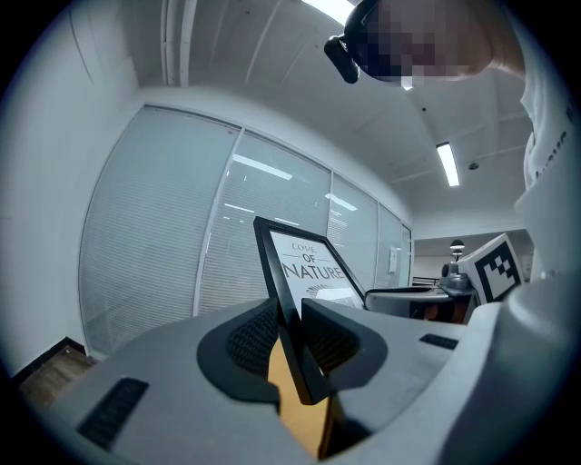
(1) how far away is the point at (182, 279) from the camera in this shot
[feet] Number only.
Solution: 3
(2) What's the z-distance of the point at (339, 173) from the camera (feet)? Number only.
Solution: 5
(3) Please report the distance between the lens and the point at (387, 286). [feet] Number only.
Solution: 7
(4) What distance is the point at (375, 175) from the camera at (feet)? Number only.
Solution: 7
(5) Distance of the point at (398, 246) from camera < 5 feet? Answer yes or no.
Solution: No.
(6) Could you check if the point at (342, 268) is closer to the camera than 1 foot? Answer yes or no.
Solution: Yes.
